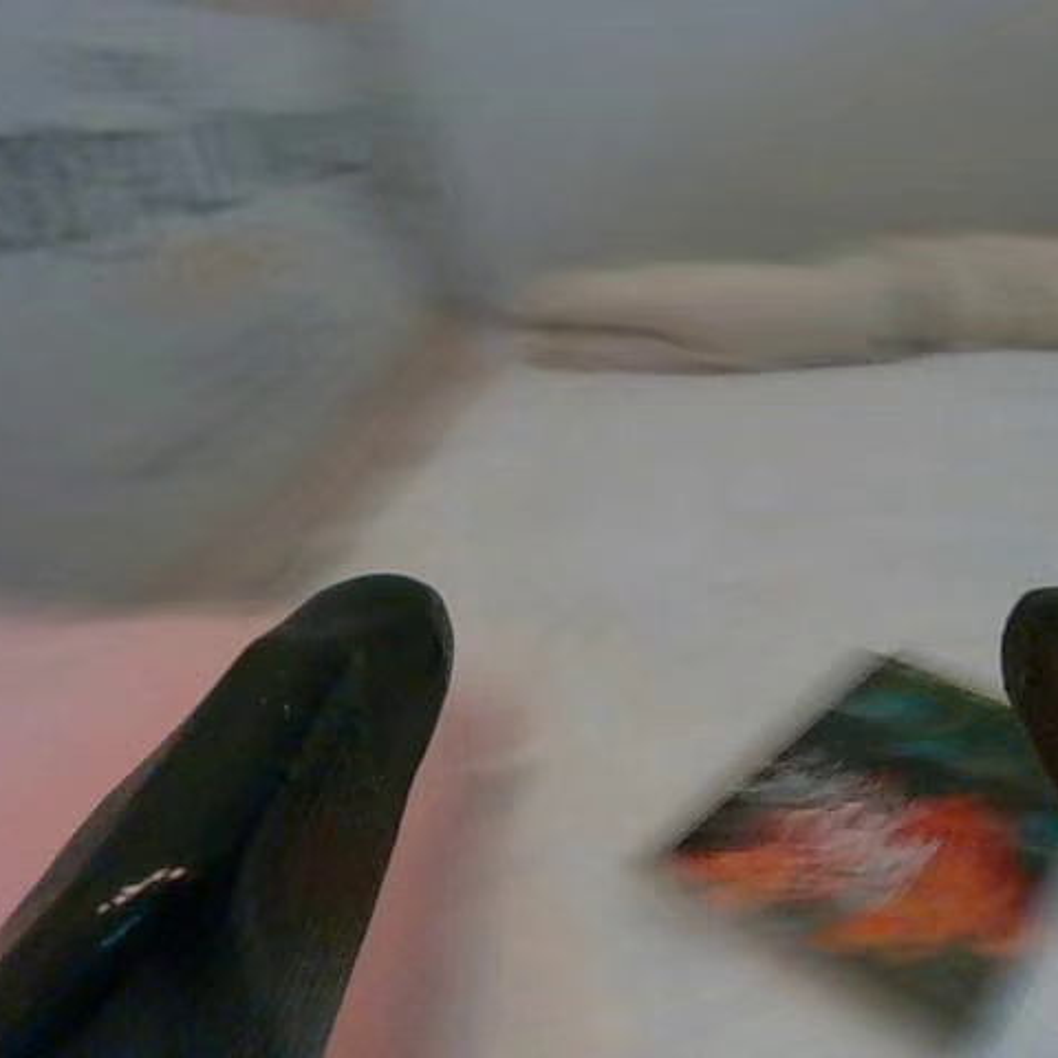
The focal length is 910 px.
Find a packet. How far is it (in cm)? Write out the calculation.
Location: (887, 840)
Edge pixels: (772, 754), (1041, 901)
Apparent size = √((1041 - 772)² + (901 - 754)²) = 307 px
Actual size ≈ 13.5 cm
Depth = focal length · actual size / apparent size = 910 · 13.5 / 307 = 40.0 cm
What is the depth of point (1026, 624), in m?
0.098
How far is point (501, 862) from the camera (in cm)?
40.4
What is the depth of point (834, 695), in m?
0.500
